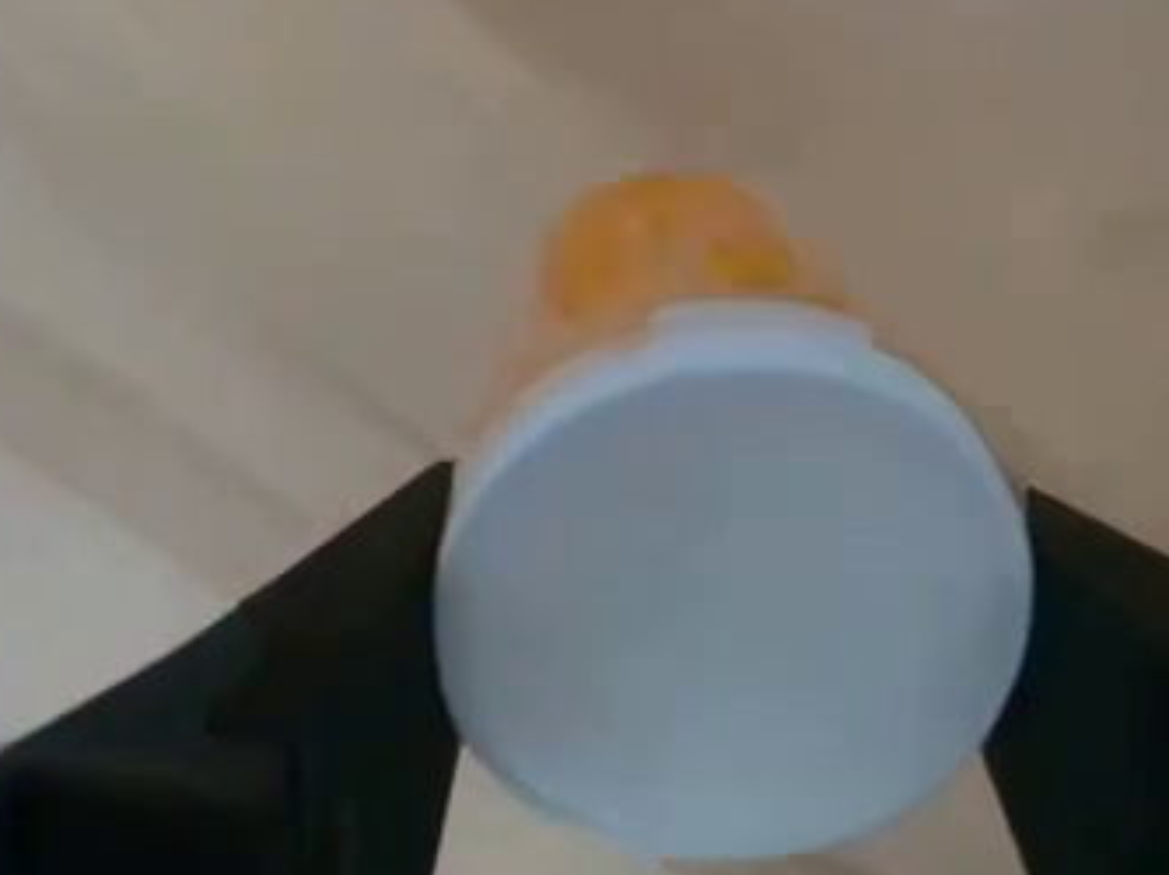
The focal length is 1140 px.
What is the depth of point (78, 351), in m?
0.202
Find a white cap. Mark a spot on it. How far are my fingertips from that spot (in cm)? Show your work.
Where the fingertips would meet: at (726, 505), depth ≈ 10.9 cm
White cap: at (733, 600), depth ≈ 8.4 cm
Ahead = object depth − fingertip depth = 8.4 − 10.9 = -2.5 cm
Right of the fingertips ≈ -0.2 cm
Down from the fingertips ≈ 0.3 cm
Straight-line distance = √(ahead² + right² + down²) = √((-2.5)² + (-0.2)² + 0.3²) = 2.5 cm
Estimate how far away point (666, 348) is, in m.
0.080
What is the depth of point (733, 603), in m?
0.084
